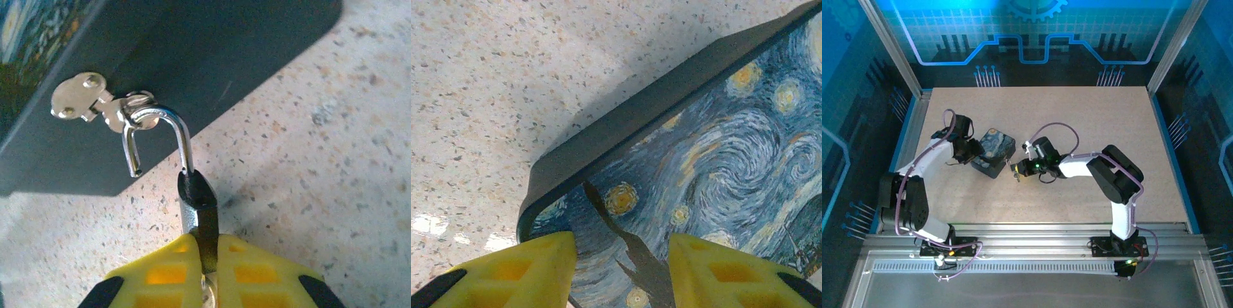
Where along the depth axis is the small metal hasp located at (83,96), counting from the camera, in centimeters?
8.0 centimetres
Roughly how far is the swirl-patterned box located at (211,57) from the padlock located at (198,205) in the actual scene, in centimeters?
5.3 centimetres
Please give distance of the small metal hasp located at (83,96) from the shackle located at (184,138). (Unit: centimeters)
3.7 centimetres
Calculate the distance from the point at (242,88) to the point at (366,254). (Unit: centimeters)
7.9 centimetres
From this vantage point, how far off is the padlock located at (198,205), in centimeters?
8.9 centimetres
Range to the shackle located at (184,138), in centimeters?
9.5 centimetres
